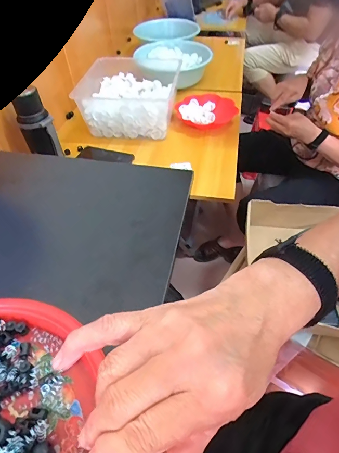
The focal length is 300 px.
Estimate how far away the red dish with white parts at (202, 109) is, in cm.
100.6
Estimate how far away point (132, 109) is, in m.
0.954
